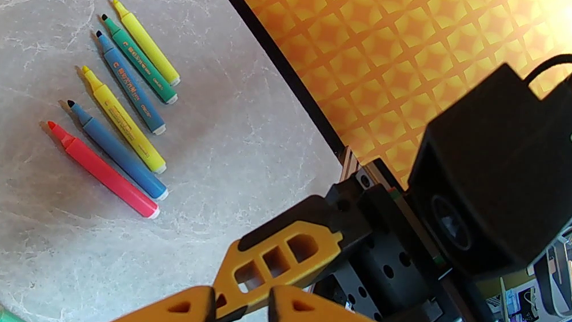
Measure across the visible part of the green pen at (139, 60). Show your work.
Physical size ≈ 12.3 cm
Endpoints: (102, 15), (174, 102)
Size in pixels = √((174 - 102)² + (102 - 15)²) = 113 px
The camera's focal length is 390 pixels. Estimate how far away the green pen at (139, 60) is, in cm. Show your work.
Distance from the camera = focal length × physical size / size in pixels = 390 × 12.3 / 113 = 42.5 cm
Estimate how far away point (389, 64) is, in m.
0.685
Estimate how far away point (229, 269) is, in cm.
13.8
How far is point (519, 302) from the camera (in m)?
2.103
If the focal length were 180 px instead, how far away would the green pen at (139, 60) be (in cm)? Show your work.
Distance from the camera = focal length × physical size / size in pixels = 180 × 12.3 / 113 = 19.6 cm
